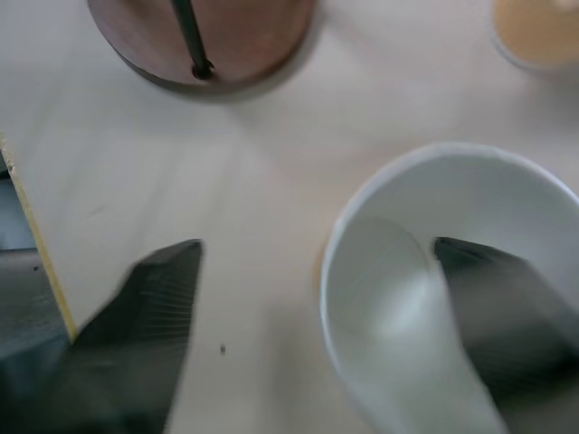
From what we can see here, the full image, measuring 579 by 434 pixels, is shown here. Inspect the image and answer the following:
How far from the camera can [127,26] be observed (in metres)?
0.163

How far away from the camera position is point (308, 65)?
177 mm

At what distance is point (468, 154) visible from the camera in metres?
0.098

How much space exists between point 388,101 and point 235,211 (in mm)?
95

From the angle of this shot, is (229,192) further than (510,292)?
Yes

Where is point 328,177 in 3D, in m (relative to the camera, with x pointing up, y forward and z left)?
(0.019, 0.173, -0.020)

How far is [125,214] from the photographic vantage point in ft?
0.525

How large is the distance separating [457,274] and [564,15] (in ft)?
0.474

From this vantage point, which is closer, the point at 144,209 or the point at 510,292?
the point at 510,292

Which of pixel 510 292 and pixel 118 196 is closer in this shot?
pixel 510 292

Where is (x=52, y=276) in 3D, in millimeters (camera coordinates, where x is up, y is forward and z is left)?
(-25, 155, 102)

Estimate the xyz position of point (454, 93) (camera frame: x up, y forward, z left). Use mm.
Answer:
(65, 186, -88)

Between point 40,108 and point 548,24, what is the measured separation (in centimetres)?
23.7

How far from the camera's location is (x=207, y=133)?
16.8 centimetres

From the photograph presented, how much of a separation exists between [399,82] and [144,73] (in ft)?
0.411

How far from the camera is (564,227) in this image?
101 mm

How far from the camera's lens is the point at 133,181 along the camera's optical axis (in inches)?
6.38

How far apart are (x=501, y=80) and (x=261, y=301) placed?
0.171 meters

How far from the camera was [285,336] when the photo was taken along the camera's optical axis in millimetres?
156

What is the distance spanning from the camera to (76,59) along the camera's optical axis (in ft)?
0.540

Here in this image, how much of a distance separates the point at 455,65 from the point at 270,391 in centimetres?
18.5
